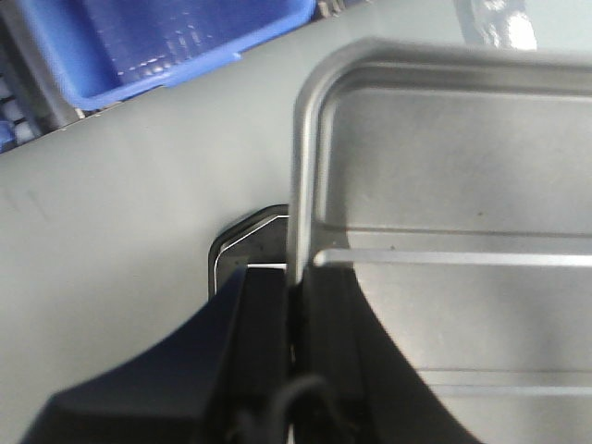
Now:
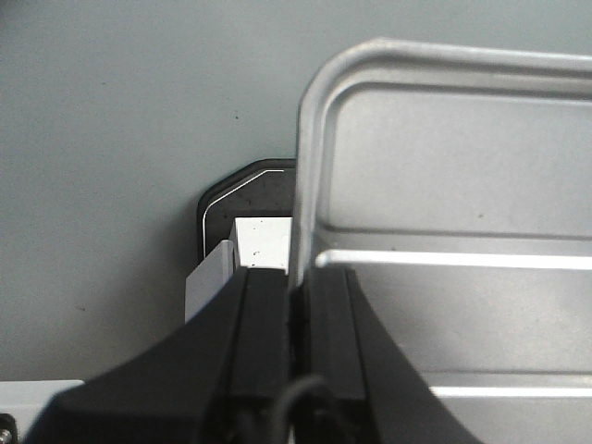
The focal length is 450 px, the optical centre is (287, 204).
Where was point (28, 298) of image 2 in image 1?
[32, 352]
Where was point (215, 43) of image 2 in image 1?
[217, 100]
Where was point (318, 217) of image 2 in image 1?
moved
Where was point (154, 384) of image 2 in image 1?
on the gripper
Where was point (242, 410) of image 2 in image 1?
on the gripper
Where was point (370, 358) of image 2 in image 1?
on the gripper
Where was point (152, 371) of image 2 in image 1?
on the gripper
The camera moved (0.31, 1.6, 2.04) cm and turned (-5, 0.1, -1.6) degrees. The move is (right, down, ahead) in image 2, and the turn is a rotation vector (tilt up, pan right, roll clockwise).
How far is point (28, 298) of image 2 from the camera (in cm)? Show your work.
In image 1: (32, 352)
Lens distortion: small
Without the rotation = (32, 352) rotated by (5, -0.1, 1.6) degrees = (34, 303)
Shift in x = 34 - 28 = 6 px, too small to triangulate
Depth ~ 101.2 cm
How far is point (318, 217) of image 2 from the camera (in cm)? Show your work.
In image 1: it moved, so can't triangulate
Depth ~ 12.5 cm
